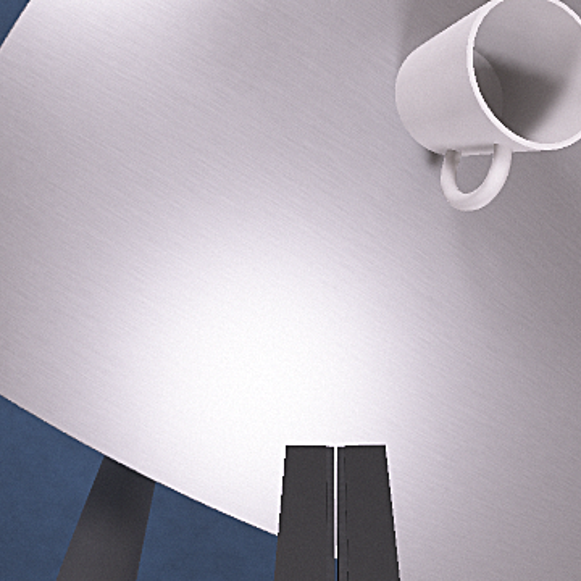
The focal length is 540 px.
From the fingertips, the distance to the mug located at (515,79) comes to 0.304 m.
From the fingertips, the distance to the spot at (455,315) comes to 0.280 m.
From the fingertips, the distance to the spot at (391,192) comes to 0.263 m.
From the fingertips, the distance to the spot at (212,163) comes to 0.256 m.
